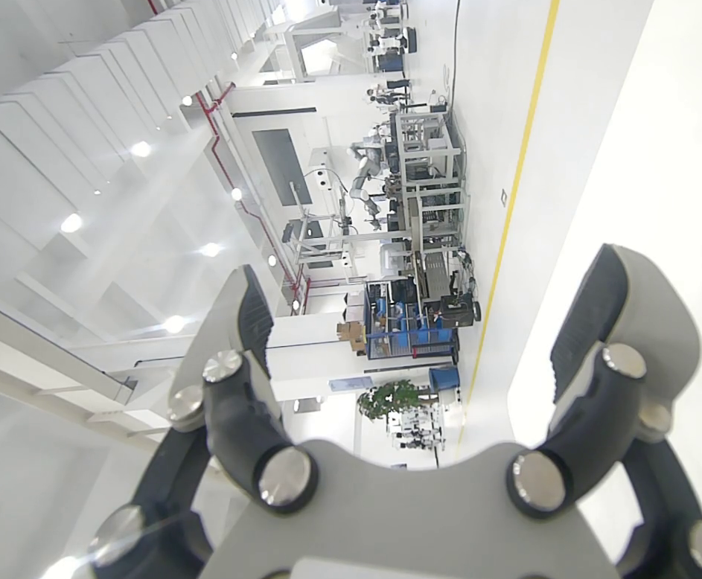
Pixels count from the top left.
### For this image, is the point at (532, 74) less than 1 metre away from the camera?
no

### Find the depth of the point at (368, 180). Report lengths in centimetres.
422.7

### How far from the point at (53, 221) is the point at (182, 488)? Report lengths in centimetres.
532.5

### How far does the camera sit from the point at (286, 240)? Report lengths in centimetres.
464.2

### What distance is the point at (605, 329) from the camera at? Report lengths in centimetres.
7.5

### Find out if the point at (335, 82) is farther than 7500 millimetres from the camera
no

